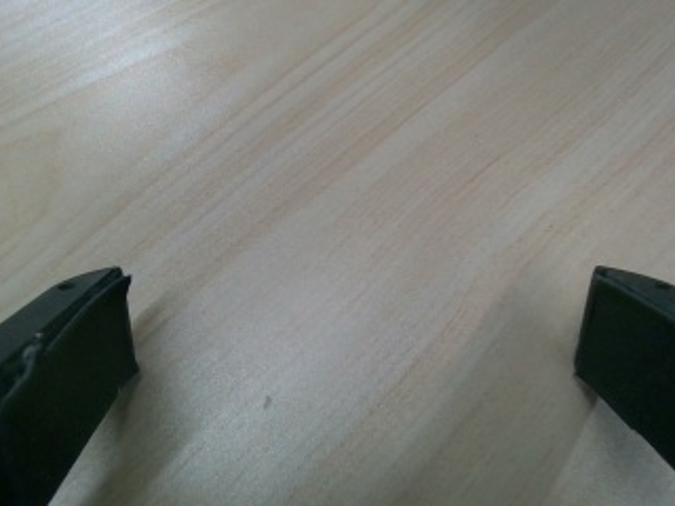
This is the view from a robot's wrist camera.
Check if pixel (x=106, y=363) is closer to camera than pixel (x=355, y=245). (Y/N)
Y.
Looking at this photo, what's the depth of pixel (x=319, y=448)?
Estimated at 89 mm.
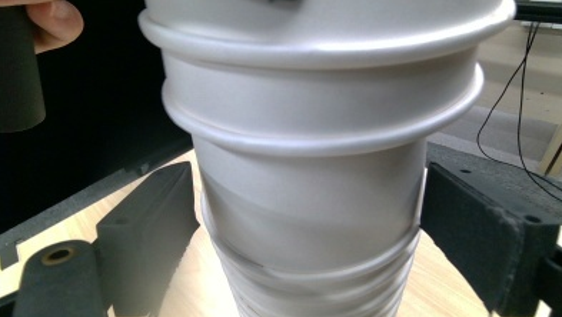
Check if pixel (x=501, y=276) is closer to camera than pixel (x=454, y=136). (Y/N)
Y.
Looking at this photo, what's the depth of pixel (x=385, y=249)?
Estimated at 84 mm.
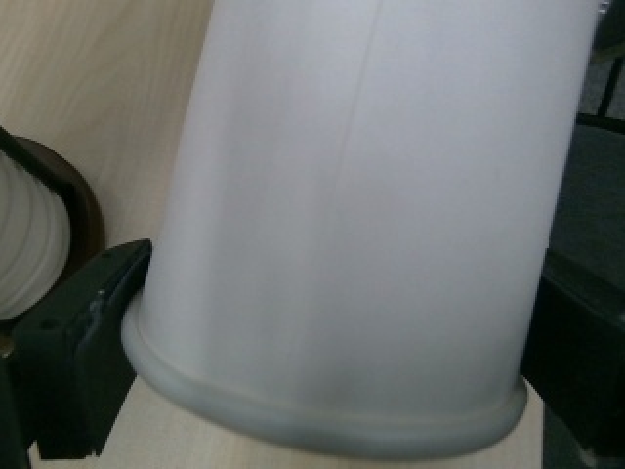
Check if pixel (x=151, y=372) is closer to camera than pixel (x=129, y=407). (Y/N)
Y.
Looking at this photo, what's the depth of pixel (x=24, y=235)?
Estimated at 152 mm.
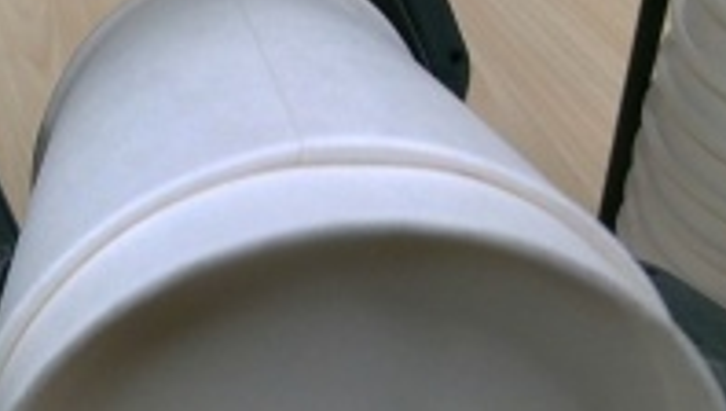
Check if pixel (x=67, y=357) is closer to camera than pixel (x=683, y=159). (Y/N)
Y.
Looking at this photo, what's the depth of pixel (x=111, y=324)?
Estimated at 59 mm.
